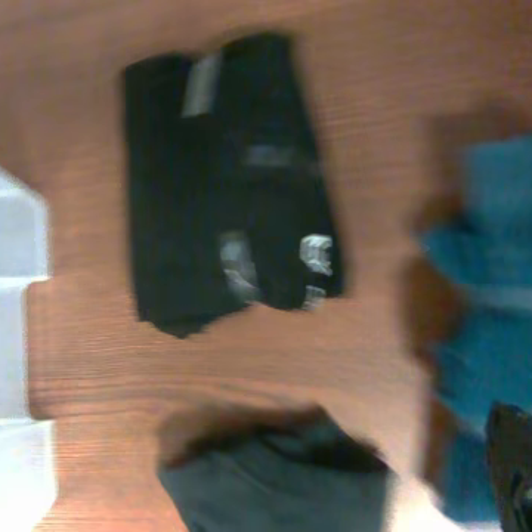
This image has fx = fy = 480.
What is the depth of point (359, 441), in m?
0.315
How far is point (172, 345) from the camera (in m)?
0.343
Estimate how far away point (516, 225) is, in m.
0.269
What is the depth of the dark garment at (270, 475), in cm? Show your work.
Physical size ≈ 14.6 cm
Edges: (158, 475), (389, 475)
Apparent size = 389 - 158 = 231 px
Depth = focal length * physical size / apparent size = 480 * 14.6 / 231 = 30.3 cm
